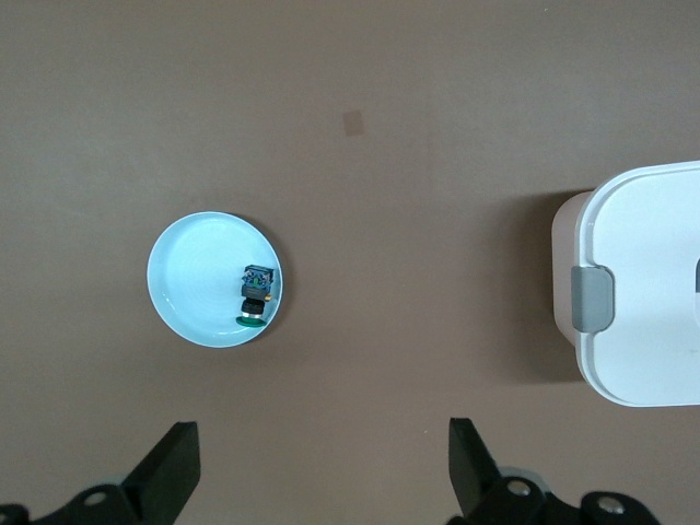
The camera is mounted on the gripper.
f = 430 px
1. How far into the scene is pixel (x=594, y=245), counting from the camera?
398mm
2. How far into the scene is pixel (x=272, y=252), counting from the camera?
560mm
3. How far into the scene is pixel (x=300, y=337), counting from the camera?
592mm
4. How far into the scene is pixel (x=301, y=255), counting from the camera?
573mm
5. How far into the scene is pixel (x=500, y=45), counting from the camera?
517mm
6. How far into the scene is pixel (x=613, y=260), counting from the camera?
399mm
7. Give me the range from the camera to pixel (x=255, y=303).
556mm
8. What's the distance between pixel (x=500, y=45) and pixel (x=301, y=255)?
363mm
